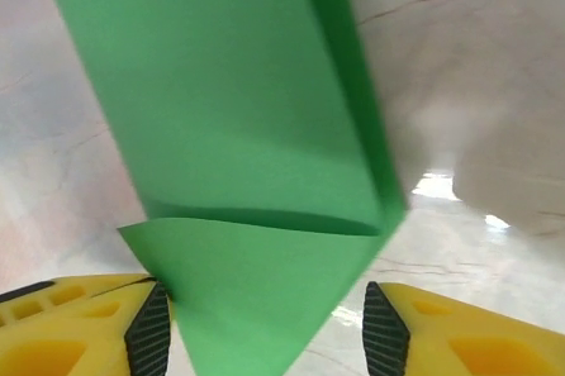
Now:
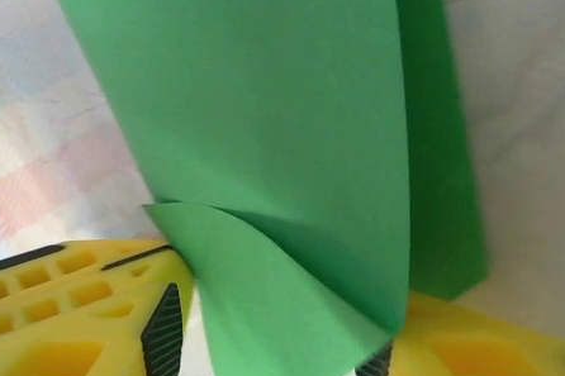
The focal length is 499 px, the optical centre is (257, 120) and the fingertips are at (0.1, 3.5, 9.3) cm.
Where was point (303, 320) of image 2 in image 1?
[285, 274]
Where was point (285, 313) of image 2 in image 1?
[264, 282]
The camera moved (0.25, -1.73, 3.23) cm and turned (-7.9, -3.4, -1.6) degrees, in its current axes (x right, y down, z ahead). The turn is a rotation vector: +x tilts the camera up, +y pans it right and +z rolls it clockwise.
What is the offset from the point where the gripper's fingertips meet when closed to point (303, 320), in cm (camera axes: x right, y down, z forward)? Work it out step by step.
Match in image 1: (285, 274)
Lens distortion: small
With the camera's turn undone = (285, 274) rotated by (7.9, 3.4, 1.6) degrees = (310, 203)
Disparity in y = 203 - 320 = -117 px
Pixels from centre = 203 - 120 = 83 px
Depth = (focal length * move down - pixels from centre * move ahead) / disparity = (499 * (-1.73) - 83 * 3.23) / (-117) = (-863.27 - 268.09) / (-117) = -1131.36 / (-117) = 9.7 cm
Right of the camera = (x - centre x) * depth / focal length = (303 - 257) * 9.7 / 499 = 0.9 cm
Down from the camera = (y - centre y) * depth / focal length = (320 - 120) * 9.7 / 499 = 3.9 cm
From the fingertips = (right, down, depth) - fingertips = (0.9, 3.9, 9.7) - (0.1, 3.5, 9.3) = (0.8, 0.4, 0.4) cm
If I closed now, would that point be between the fingertips? yes
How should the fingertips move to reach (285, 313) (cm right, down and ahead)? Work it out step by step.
Match in image 1: (264, 282)
Lens distortion: small
With the camera's turn undone = (264, 282) rotated by (7.9, 3.4, 1.6) degrees = (290, 210)
Disparity in y = 210 - 313 = -103 px
Pixels from centre = 210 - 120 = 90 px
Depth = (focal length * move down - pixels from centre * move ahead) / disparity = (499 * (-1.73) - 90 * 3.23) / (-103) = (-863.27 - 290.7) / (-103) = -1153.97 / (-103) = 11.2 cm
Right of the camera = (x - centre x) * depth / focal length = (285 - 257) * 11.2 / 499 = 0.6 cm
Down from the camera = (y - centre y) * depth / focal length = (313 - 120) * 11.2 / 499 = 4.3 cm
From the fingertips = (right, down, depth) - fingertips = (0.6, 4.3, 11.2) - (0.1, 3.5, 9.3) = (0.5, 0.8, 1.9) cm
If I closed now, would that point be between the fingertips? maybe
